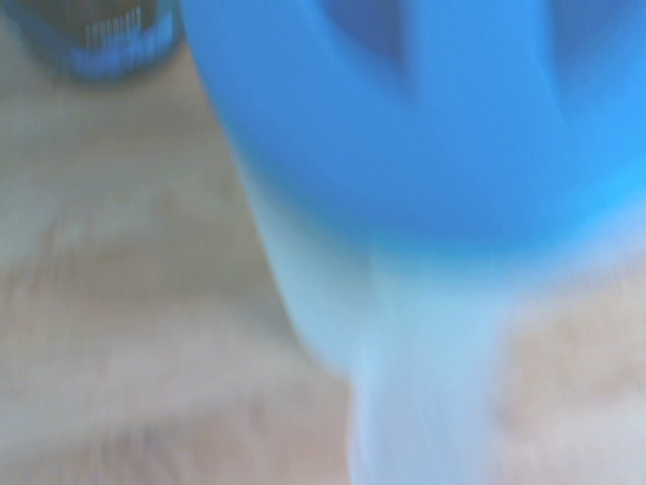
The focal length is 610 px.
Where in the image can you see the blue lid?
(423,110)

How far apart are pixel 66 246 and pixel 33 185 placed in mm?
46

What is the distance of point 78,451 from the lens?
1.072 feet

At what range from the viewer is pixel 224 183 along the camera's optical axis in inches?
14.81

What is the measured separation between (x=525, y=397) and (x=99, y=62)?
0.315 meters

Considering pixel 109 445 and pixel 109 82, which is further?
pixel 109 82

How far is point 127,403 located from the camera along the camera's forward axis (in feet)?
1.099

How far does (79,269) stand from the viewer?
35.9 centimetres

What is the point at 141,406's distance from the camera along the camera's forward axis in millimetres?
334

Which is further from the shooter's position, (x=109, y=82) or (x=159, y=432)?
(x=109, y=82)

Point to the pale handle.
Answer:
[413,384]

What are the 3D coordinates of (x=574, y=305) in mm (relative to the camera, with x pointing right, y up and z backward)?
(144, -39, -355)

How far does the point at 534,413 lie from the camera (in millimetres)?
336

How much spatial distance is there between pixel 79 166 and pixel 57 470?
0.575ft

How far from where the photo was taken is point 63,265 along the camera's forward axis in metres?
0.360

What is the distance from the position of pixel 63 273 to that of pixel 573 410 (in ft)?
0.977

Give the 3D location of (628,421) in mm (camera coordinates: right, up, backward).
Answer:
(165, -100, -335)

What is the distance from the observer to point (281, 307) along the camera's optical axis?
35.3 centimetres
